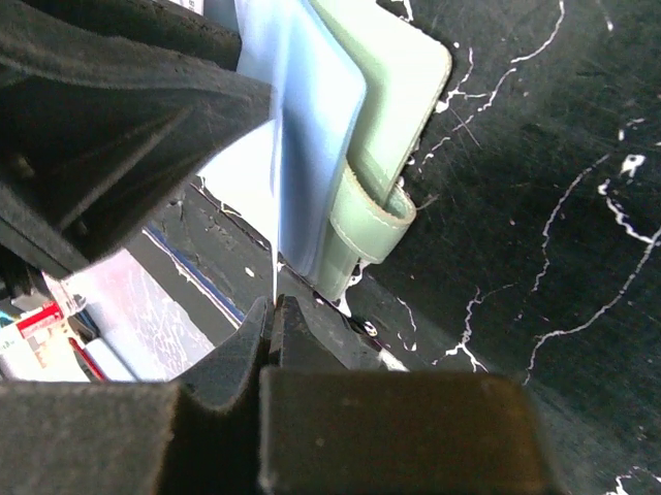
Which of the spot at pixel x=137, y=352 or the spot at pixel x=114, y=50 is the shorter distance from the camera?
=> the spot at pixel x=114, y=50
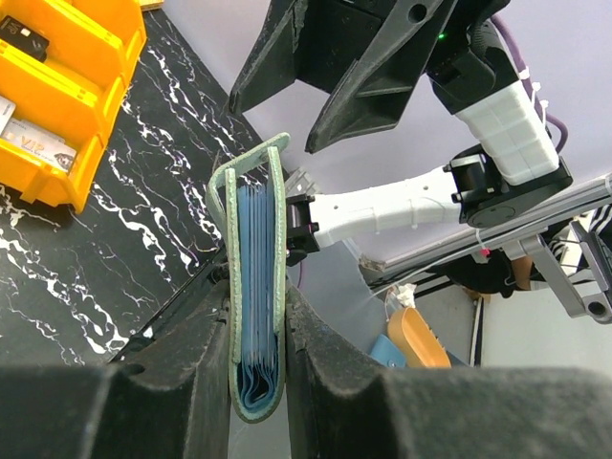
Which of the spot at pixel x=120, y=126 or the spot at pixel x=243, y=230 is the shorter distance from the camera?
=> the spot at pixel x=243, y=230
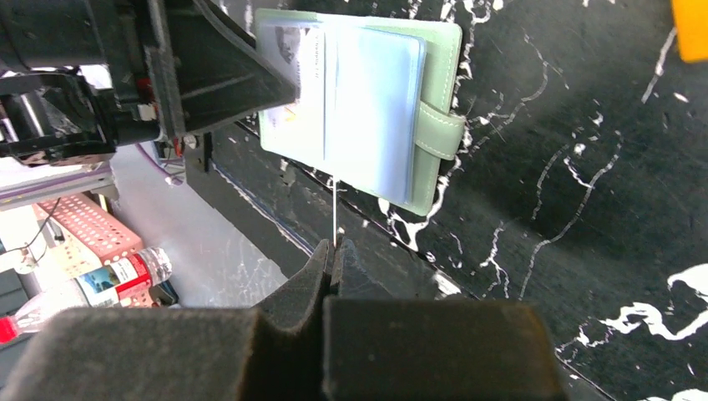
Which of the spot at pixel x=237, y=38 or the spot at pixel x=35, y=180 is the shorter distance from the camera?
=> the spot at pixel x=237, y=38
